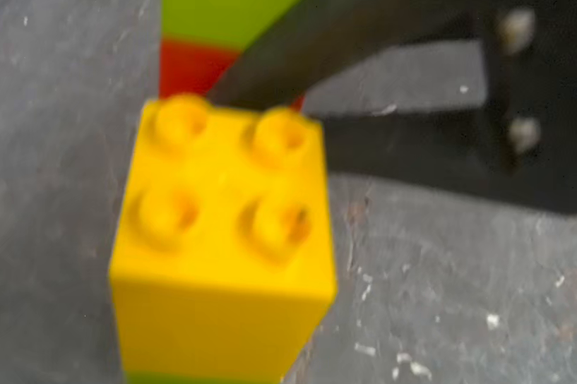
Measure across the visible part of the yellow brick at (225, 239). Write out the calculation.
Real span ≈ 3.1 cm
Opposite edges: (118, 230), (332, 248)
Span in the image = sqrt((332 - 118)^2 + (248 - 230)^2) = 215 px
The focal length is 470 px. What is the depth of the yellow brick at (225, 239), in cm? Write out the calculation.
Depth = focal length * real span / span in the image = 470 * 3.1 / 215 = 6.8 cm
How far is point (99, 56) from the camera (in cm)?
23.0
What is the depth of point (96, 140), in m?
0.200
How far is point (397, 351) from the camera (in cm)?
16.7
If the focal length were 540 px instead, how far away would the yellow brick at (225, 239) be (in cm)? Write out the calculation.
Depth = focal length * real span / span in the image = 540 * 3.1 / 215 = 7.8 cm
